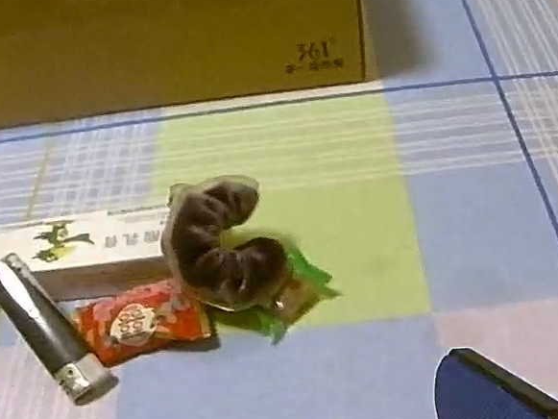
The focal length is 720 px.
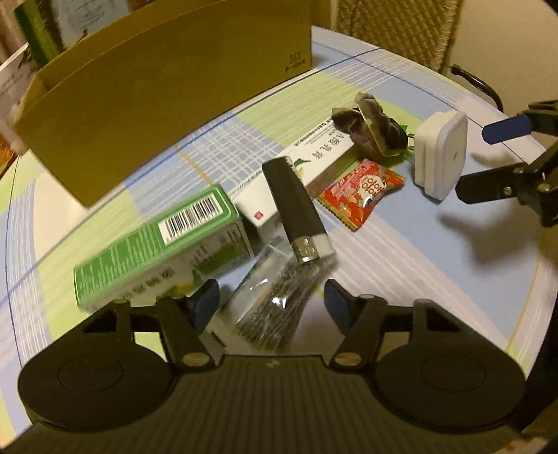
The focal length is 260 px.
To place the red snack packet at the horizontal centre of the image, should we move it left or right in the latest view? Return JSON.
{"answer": "left"}
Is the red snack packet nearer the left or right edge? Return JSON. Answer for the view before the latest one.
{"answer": "left"}
